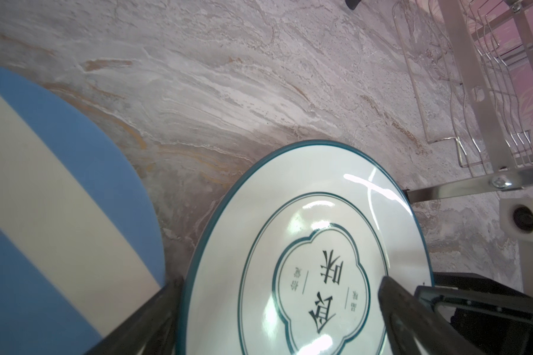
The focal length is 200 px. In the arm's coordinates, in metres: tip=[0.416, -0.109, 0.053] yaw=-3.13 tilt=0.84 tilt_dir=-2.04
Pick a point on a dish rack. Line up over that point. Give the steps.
Dish rack: pixel (490, 122)
Where the gripper would land: (256, 276)
Gap right in the image ≈ 0.160 m
Gap up in the image ≈ 0.099 m
Image right, in the arm's axes = (cos(yaw), sin(yaw)) = (cos(-3.13), sin(-3.13)) = (-1.000, -0.012)
Image up, in the arm's axes = (-sin(yaw), cos(yaw)) = (0.012, -1.000)
Move = gap right × image right + gap up × image up = 0.160 × (-1.000, -0.012) + 0.099 × (0.012, -1.000) = (-0.159, -0.101) m
New position = tip + move = (0.416, -0.109) + (-0.159, -0.101) = (0.257, -0.210) m
Length of the move = √((-0.159)² + (-0.101)²) = 0.188 m
Already lined up (within 0.02 m)? 0.188 ≥ 0.02, so no
